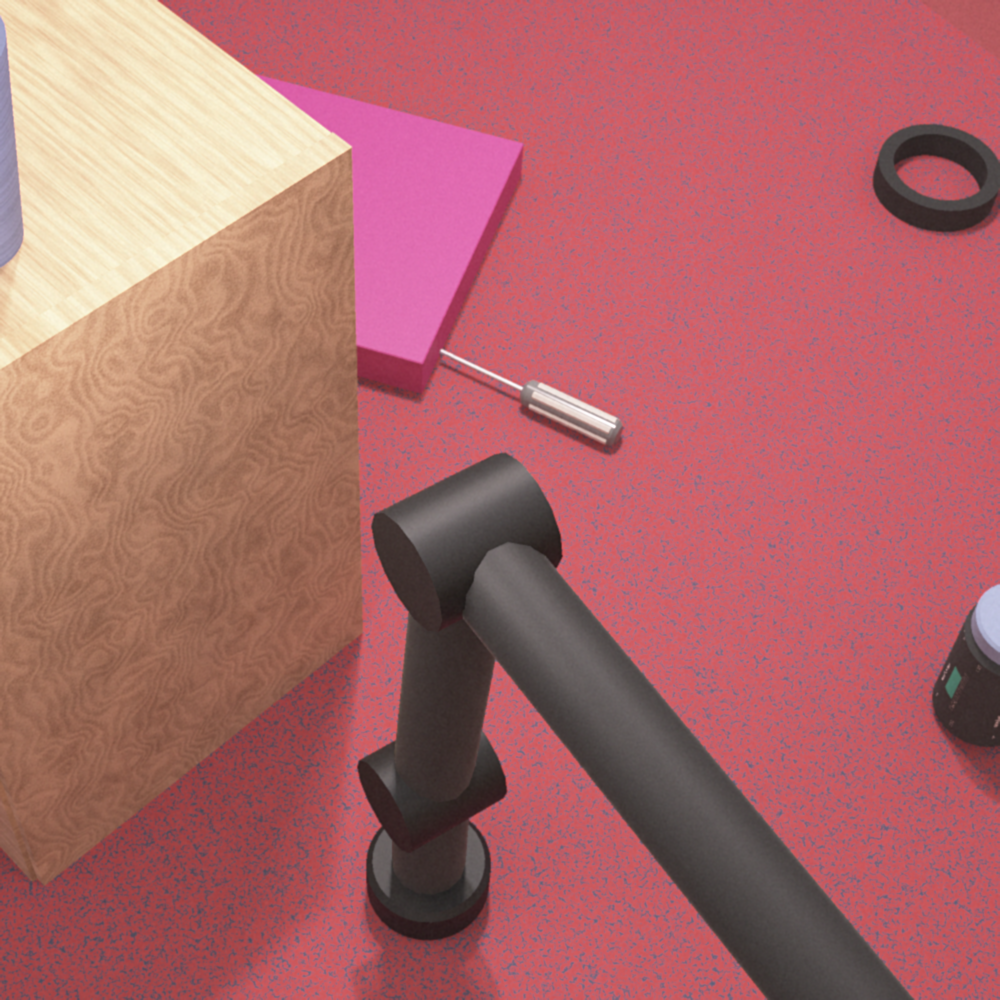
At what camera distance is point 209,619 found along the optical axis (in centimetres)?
104.1

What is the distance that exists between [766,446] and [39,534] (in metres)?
0.614

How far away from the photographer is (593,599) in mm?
1233

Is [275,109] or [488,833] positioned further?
[488,833]

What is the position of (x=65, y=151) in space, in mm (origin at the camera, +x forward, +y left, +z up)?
(849, 203, 162)

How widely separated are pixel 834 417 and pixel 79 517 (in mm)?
643

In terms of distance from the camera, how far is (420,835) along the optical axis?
96.8cm

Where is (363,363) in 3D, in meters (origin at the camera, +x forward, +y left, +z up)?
(1.324, 0.099, 0.099)

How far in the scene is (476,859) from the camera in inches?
42.47

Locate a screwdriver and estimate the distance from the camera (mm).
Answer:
(560, 407), 1305 mm

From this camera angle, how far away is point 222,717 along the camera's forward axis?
1131 mm

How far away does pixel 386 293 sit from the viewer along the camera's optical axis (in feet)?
4.397

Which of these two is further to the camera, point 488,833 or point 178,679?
point 488,833

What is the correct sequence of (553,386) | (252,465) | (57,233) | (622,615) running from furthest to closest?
(553,386), (622,615), (252,465), (57,233)

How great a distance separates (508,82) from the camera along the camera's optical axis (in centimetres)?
153.5

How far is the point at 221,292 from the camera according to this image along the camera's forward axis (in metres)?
0.854

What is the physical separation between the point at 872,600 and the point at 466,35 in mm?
636

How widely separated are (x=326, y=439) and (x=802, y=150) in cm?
65.2
